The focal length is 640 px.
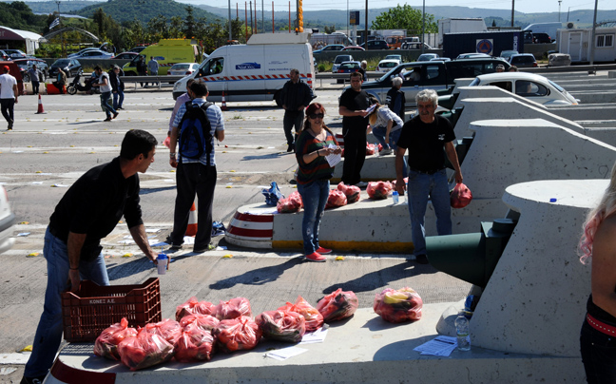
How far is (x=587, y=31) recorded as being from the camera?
46.6m

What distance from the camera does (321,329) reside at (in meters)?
4.46

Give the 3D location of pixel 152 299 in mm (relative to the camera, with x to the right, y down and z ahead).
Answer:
(-1057, 734, 4352)

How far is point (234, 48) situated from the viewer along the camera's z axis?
88.9 ft

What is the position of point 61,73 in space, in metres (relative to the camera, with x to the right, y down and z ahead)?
(-13.35, -6.40, 34.62)

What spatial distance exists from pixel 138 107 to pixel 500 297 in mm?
25379

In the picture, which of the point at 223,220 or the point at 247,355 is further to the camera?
the point at 223,220

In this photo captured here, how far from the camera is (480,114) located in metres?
8.80

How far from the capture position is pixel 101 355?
405 centimetres

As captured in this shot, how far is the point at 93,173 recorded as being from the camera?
4344 mm

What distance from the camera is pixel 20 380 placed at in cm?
482

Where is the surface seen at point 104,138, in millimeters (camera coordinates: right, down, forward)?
(-5769, -1520, 18109)

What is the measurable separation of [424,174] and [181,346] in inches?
150

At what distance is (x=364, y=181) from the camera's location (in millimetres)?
11586

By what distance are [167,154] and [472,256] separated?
482 inches

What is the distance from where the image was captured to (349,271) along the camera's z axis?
719 centimetres

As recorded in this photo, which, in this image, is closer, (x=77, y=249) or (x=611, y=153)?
(x=77, y=249)

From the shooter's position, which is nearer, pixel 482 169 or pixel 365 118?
pixel 482 169

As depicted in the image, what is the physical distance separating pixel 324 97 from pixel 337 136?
1799cm

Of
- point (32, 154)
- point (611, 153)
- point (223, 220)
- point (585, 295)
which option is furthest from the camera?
point (32, 154)

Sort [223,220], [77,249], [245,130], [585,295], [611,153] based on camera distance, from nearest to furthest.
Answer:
1. [585,295]
2. [77,249]
3. [611,153]
4. [223,220]
5. [245,130]

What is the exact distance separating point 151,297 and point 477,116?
589 cm

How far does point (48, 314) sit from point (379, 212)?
14.5 ft
